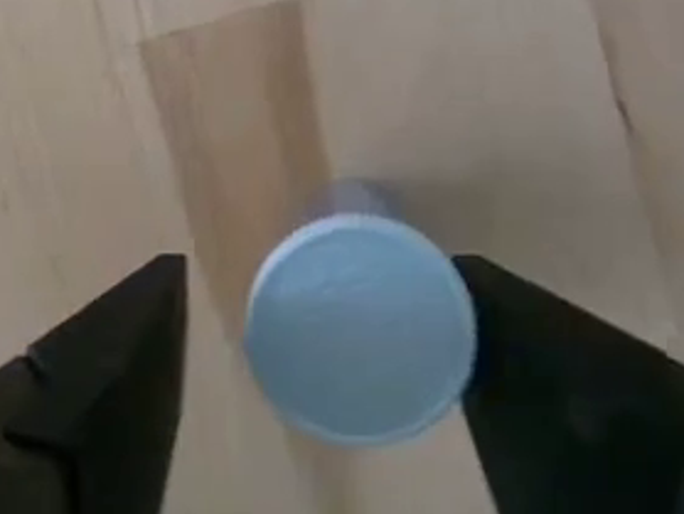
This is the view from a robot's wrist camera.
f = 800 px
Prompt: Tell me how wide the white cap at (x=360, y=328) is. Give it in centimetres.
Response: 2.7 centimetres

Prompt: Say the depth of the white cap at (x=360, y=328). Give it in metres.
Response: 0.088 metres

